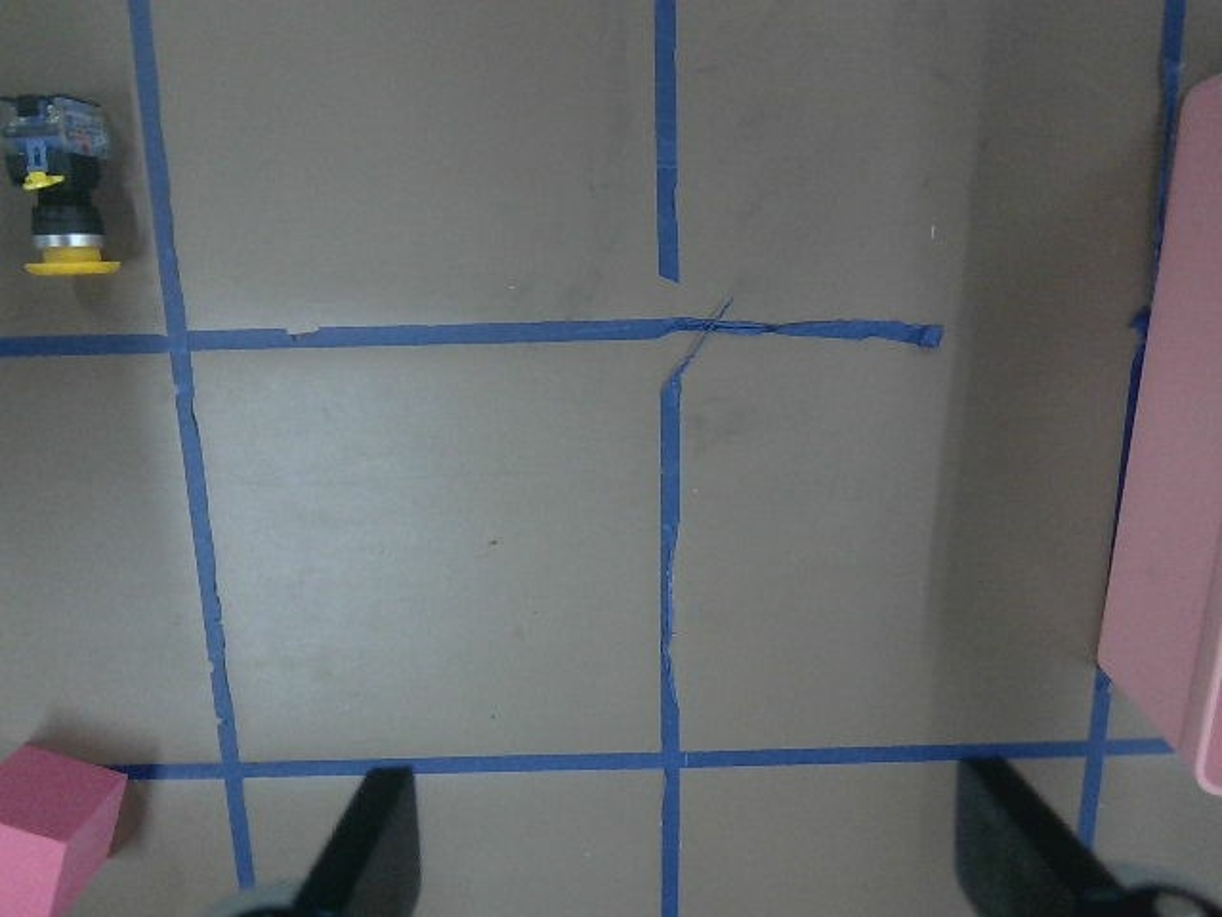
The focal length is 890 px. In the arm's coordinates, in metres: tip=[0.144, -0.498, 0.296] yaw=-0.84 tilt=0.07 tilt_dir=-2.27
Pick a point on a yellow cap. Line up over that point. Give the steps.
Yellow cap: pixel (83, 258)
Spot straight below the gripper: (636, 473)
Error right in the image ≈ -0.253 m
Error up in the image ≈ 0.114 m
Image right, in the arm's axes = (cos(yaw), sin(yaw)) = (cos(-0.84), sin(-0.84)) = (0.667, -0.745)
Image up, in the arm's axes = (-sin(yaw), cos(yaw)) = (0.745, 0.667)
Move = error right * image right + error up * image up = -0.253 * (0.667, -0.745) + 0.114 * (0.745, 0.667) = (-0.084, 0.265) m
Goal = tip + move = (0.144, -0.498) + (-0.084, 0.265) = (0.060, -0.233) m
Distance to move = sqrt((-0.084)^2 + 0.265^2) = 0.278 m
Lined up to begin with (within 0.02 m)? 0.278 >= 0.02, so no
